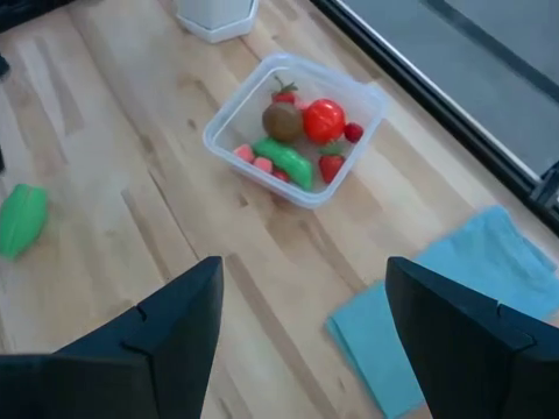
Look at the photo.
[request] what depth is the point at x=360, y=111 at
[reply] 0.506 m.
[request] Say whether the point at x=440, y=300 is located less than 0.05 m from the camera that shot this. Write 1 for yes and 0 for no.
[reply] 0
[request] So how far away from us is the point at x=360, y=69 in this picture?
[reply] 0.552 m.
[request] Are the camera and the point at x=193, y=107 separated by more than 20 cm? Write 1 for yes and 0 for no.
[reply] 1
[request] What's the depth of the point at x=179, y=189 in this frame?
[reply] 0.482 m.
